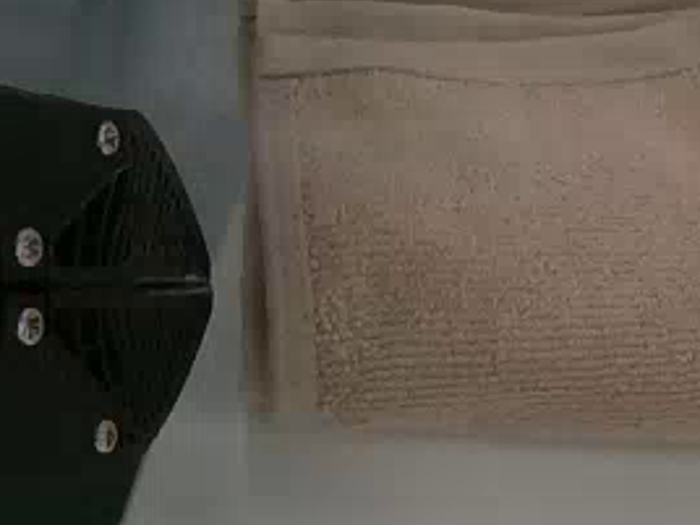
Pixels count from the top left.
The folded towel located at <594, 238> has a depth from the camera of 234 mm.
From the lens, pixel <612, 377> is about 220 mm away.
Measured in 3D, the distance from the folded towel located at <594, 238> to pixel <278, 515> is 93 mm.
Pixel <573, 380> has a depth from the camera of 219 mm.
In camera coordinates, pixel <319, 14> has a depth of 281 mm.
